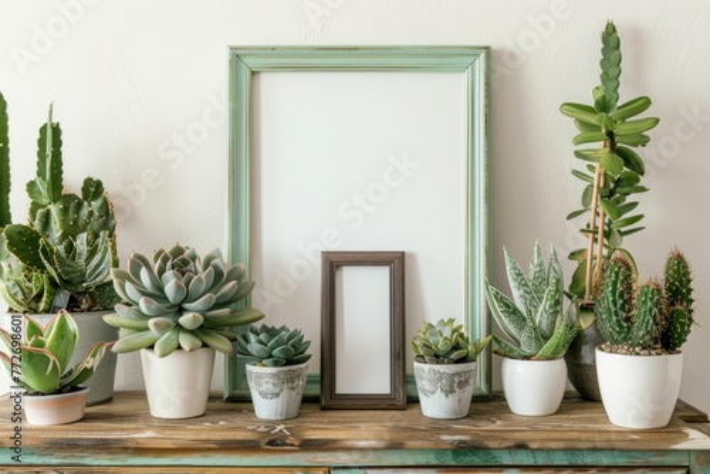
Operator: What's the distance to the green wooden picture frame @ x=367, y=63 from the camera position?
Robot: 126 cm.
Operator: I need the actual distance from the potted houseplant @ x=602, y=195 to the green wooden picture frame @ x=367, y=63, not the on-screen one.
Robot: 34 cm.
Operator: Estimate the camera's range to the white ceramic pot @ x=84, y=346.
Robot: 118 cm.
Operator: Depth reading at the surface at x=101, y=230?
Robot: 122 cm.
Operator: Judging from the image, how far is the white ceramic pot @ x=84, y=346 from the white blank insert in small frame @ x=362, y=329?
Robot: 33 cm.
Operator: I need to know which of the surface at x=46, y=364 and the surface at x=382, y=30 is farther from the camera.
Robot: The surface at x=382, y=30.
